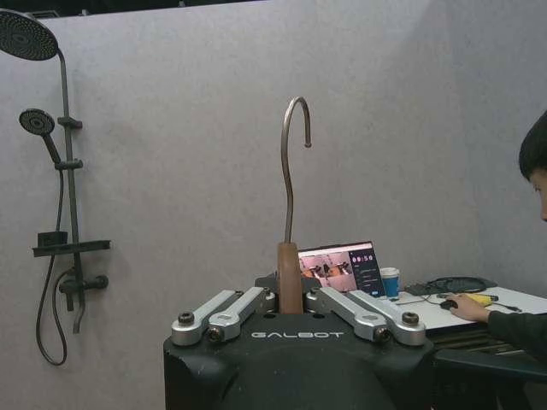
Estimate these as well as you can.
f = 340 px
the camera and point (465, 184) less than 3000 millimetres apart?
Yes.

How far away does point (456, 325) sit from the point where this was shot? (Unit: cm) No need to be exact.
Approximately 100 centimetres.

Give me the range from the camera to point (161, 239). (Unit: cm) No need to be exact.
Approximately 151 centimetres.

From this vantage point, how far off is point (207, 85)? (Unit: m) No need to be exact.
Approximately 1.57 metres.

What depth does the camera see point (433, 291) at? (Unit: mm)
Approximately 1372 millimetres.

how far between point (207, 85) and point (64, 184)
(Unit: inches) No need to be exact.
Approximately 31 inches.

